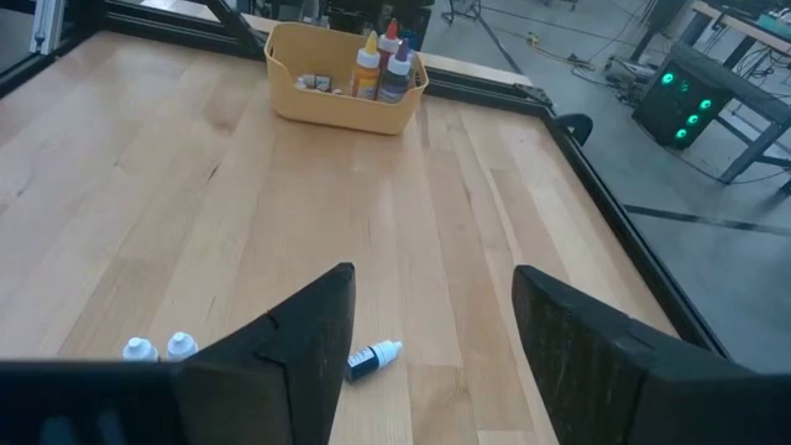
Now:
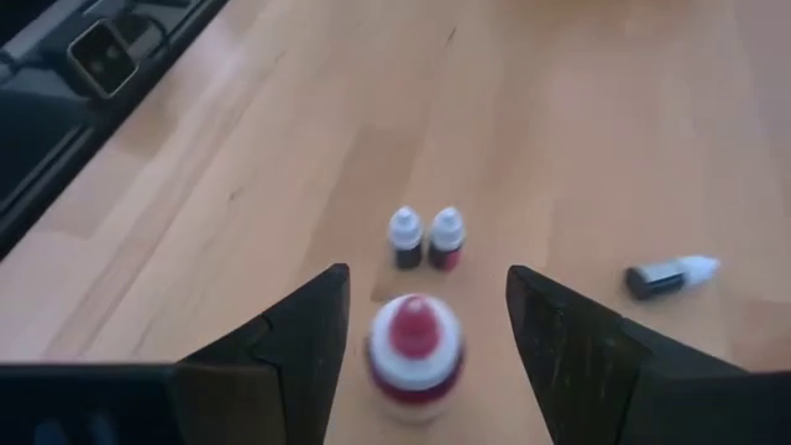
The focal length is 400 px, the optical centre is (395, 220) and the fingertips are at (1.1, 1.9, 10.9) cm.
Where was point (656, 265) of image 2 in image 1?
[356, 352]
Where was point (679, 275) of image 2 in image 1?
[372, 357]
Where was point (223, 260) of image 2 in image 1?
out of view
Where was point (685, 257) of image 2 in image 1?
[377, 343]
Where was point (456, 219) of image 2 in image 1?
[187, 340]
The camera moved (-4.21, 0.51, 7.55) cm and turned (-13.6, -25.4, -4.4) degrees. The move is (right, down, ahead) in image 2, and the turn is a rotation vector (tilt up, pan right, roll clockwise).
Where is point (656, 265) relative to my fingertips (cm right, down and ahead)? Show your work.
Match in image 1: (356, 352)
Lens distortion: small
Without the rotation = (356, 352) rotated by (13.6, 25.4, 4.4) degrees = (531, 259)
Disparity in x = 531 − 656 = -125 px
Pixels from centre = 531 − 395 = 136 px
Depth = (focal length × move right − pixels from centre × move ahead) / disparity = (400 × (-4.21) − 136 × 7.55) / (-125) = (-1684 − 1026.8) / (-125) = -2710.8 / (-125) = 21.7 cm
Right of the camera ≈ 14.3 cm
Down from the camera ≈ 2.5 cm
From the fingertips = (right, down, depth) − fingertips = (14.3, 2.5, 21.7) − (1.1, 1.9, 10.9) = (13.2, 0.6, 10.8) cm
If I closed now, would that point be between the fingertips? no
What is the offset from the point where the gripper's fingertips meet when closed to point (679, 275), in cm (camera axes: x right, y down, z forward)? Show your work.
Match in image 1: (372, 357)
Lens distortion: small
Without the rotation = (372, 357) rotated by (13.6, 25.4, 4.4) degrees = (547, 266)
Disparity in x = 547 − 679 = -132 px
Pixels from centre = 547 − 395 = 152 px
Depth = (focal length × move right − pixels from centre × move ahead) / disparity = (400 × (-4.21) − 152 × 7.55) / (-132) = (-1684 − 1147.6) / (-132) = -2831.6 / (-132) = 21.5 cm
Right of the camera ≈ 15.5 cm
Down from the camera ≈ 3.0 cm
From the fingertips = (right, down, depth) − fingertips = (15.5, 3.0, 21.5) − (1.1, 1.9, 10.9) = (14.4, 1.1, 10.6) cm
If I closed now, would that point be between the fingertips? no
